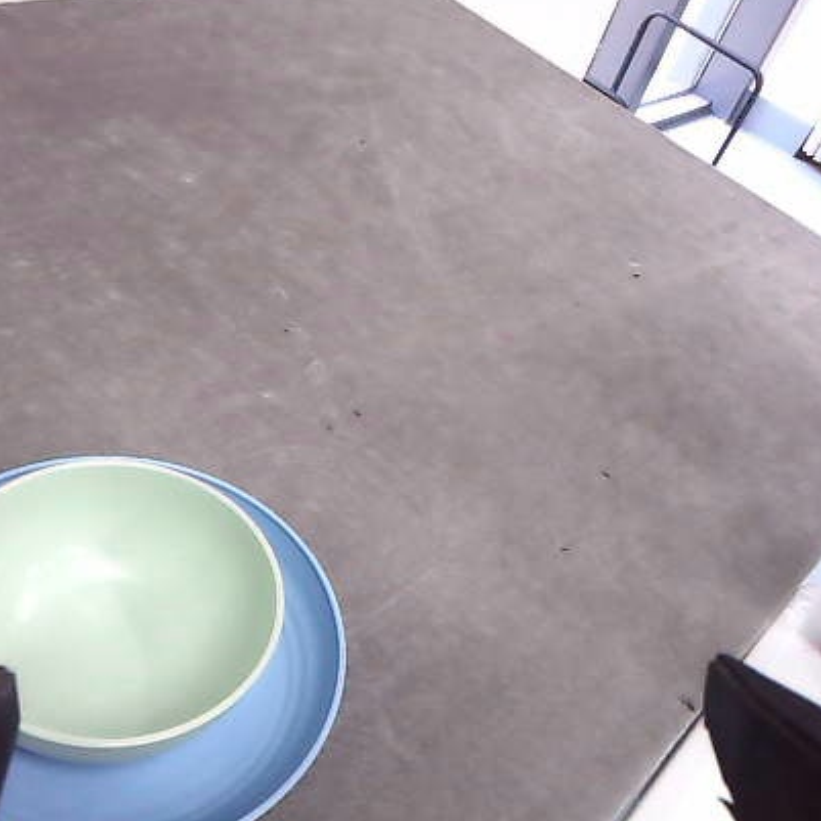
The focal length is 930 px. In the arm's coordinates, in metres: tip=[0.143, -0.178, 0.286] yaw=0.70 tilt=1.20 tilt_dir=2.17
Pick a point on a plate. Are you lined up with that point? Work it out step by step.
Plate: at (152, 809)
Going straight down, the gripper lands: below the picture
Error right in the picture ≈ -0.024 m
Error up in the picture ≈ 0.111 m
Picture right, in the arm's axes = (cos(yaw), sin(yaw)) = (cos(0.70), sin(0.70)) = (0.765, 0.644)
Picture up, in the arm's axes = (-sin(yaw), cos(yaw)) = (-0.644, 0.765)
Move = error right × picture right + error up × picture up = -0.024 × (0.765, 0.644) + 0.111 × (-0.644, 0.765) = (-0.090, 0.069) m
Target = tip + move = (0.143, -0.178) + (-0.090, 0.069) = (0.053, -0.109) m
Length of the move = √((-0.090)² + 0.069²) = 0.113 m
Lined up (within 0.02 m)? 0.113 ≥ 0.02, so no
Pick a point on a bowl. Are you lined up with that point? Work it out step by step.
Bowl: at (111, 580)
Going straight down, the gripper lands: below the picture
Error right in the picture ≈ -0.061 m
Error up in the picture ≈ 0.213 m
Picture right, in the arm's axes = (cos(yaw), sin(yaw)) = (cos(0.70), sin(0.70)) = (0.765, 0.644)
Picture up, in the arm's axes = (-sin(yaw), cos(yaw)) = (-0.644, 0.765)
Move = error right × picture right + error up × picture up = -0.061 × (0.765, 0.644) + 0.213 × (-0.644, 0.765) = (-0.184, 0.124) m
Target = tip + move = (0.143, -0.178) + (-0.184, 0.124) = (-0.041, -0.054) m
Length of the move = √((-0.184)² + 0.124²) = 0.222 m
Lined up (within 0.02 m)? 0.222 ≥ 0.02, so no
